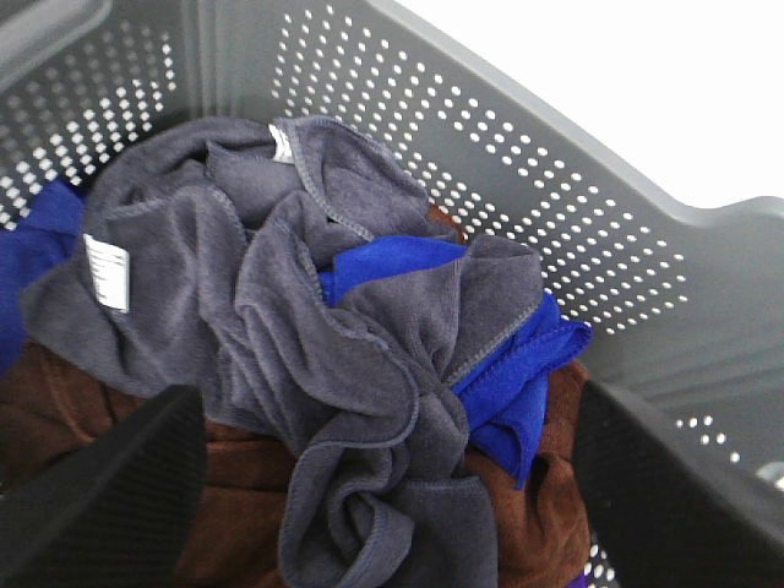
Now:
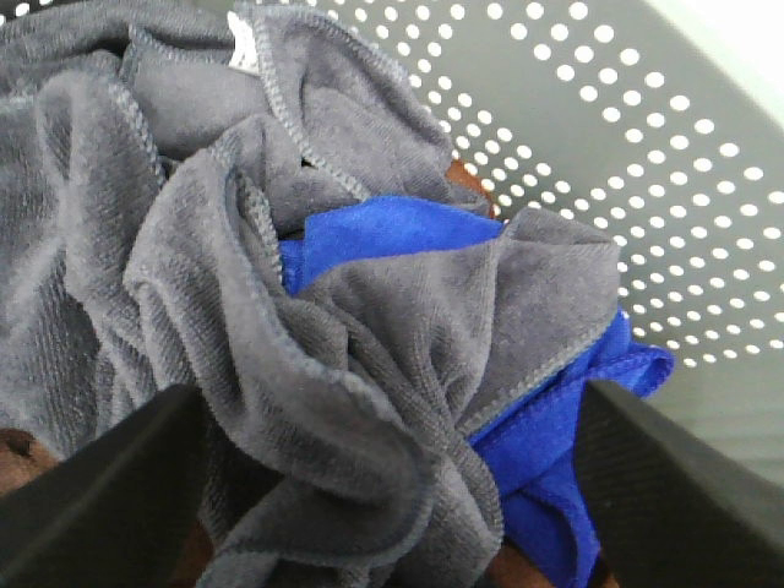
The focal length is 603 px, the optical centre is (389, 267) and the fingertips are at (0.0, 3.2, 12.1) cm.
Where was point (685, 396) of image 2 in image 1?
[614, 355]
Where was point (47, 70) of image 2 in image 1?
[164, 181]
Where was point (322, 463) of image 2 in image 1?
[358, 396]
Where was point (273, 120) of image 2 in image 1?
[306, 194]
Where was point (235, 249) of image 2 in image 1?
[301, 281]
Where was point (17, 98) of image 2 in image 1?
[152, 202]
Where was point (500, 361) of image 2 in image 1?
[467, 337]
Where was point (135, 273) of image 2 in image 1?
[241, 301]
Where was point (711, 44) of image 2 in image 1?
[567, 131]
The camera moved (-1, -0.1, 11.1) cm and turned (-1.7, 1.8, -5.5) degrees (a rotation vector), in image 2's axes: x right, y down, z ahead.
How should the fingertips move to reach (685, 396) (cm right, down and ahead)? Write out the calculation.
Match in image 1: (614, 355)
Lens distortion: small
Without the rotation = (614, 355) rotated by (1.7, -1.8, 5.5) degrees = (583, 356)
Shift in x = 583 - 685 = -102 px
Pixels from centre = 583 - 389 = 194 px
Depth = (focal length · move right - pixels from centre · move ahead) / shift = (603 · (-1) - 194 · 11.1) / (-102) = (-603 - 2153.4) / (-102) = -2756.4 / (-102) = 27.0 cm
Right of the camera ≈ 13.1 cm
Down from the camera ≈ 5.7 cm
From the fingertips = (right, down, depth) - fingertips = (13.1, 5.7, 27.0) - (0.0, 3.2, 12.1) = (13.1, 2.5, 14.9) cm
Would closing now pinch that exact spot? no
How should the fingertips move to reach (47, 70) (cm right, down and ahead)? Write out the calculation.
Match in image 1: (164, 181)
Lens distortion: small
Without the rotation = (164, 181) rotated by (1.7, -1.8, 5.5) degrees = (151, 139)
Shift in x = 151 - 47 = 104 px
Pixels from centre = 151 - 389 = -238 px
Depth = (focal length · move right - pixels from centre · move ahead) / shift = (603 · (-1) - (-238) · 11.1) / 104 = (-603 - (-2641.8)) / 104 = 2038.8 / 104 = 19.6 cm
Right of the camera ≈ -11.0 cm
Down from the camera ≈ -6.3 cm
From the fingertips = (right, down, depth) - fingertips = (-11.0, -6.3, 19.6) - (0.0, 3.2, 12.1) = (-11.0, -9.5, 7.5) cm
Would closing now pinch that exact spot? no
